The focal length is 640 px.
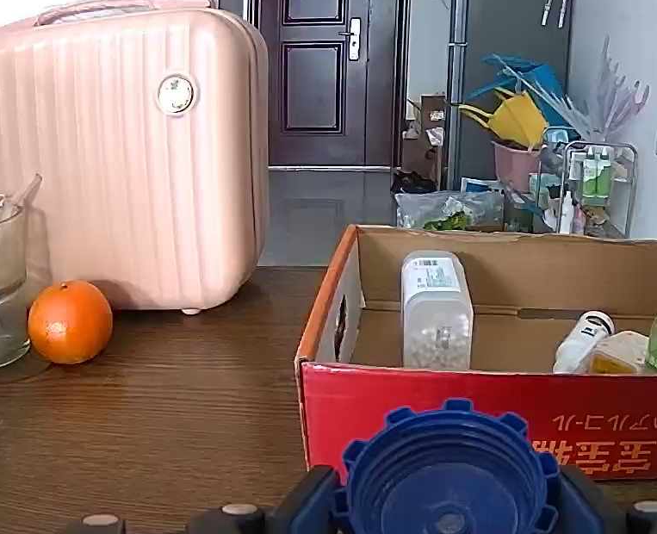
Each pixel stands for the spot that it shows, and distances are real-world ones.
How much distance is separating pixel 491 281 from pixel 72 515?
341 mm

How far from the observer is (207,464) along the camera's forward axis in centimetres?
32.5

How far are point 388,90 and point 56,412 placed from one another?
14.515ft

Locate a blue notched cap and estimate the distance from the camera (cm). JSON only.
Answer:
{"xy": [447, 514], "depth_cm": 13.6}

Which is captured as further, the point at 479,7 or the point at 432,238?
the point at 479,7

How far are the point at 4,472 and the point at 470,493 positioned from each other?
287 mm

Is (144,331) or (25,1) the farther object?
(25,1)

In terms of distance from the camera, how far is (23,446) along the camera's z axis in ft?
1.115

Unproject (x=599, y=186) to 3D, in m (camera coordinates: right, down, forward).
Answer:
(0.802, -0.253, 1.804)

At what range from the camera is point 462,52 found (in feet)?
9.200

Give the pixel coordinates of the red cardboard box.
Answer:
(538,421)

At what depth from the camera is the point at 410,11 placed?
14.223ft

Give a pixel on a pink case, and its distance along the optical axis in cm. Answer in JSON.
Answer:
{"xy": [90, 152], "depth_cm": 44.8}

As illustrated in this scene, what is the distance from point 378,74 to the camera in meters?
4.516

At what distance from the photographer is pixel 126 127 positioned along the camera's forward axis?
44.0 centimetres

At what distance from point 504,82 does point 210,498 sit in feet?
8.414

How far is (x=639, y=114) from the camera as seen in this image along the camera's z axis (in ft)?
6.141

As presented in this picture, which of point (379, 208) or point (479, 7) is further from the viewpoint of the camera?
point (379, 208)

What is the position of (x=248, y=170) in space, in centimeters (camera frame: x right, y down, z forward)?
(-6.1, -7.2, 48.1)

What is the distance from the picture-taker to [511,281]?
48.2cm
